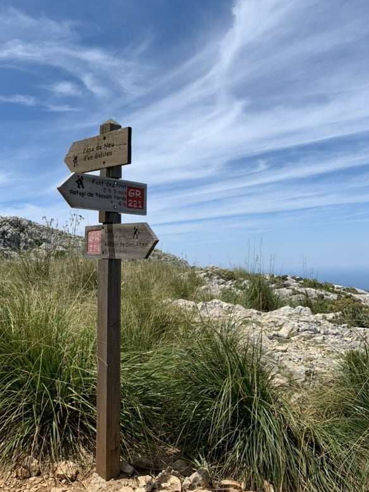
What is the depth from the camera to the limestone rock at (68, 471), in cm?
304.1
